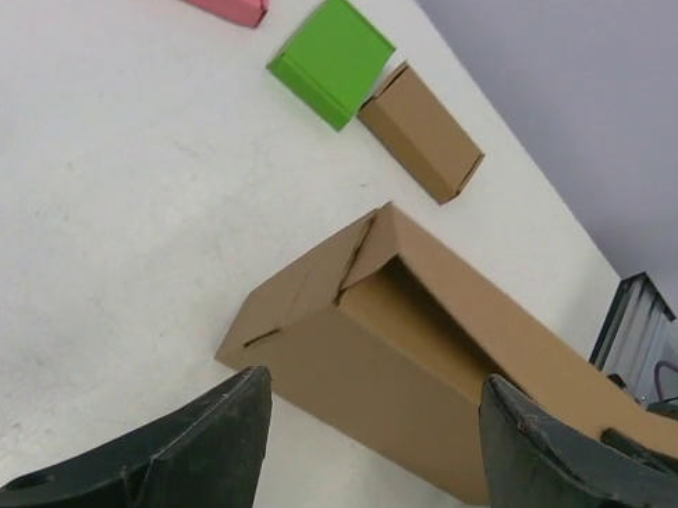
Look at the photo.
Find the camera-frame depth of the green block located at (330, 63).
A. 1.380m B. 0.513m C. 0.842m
B
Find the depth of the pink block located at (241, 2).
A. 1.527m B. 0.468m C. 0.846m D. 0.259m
B
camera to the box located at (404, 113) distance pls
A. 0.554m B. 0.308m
A
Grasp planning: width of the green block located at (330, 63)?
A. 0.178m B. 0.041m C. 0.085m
C
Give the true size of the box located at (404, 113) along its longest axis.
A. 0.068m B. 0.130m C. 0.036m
B
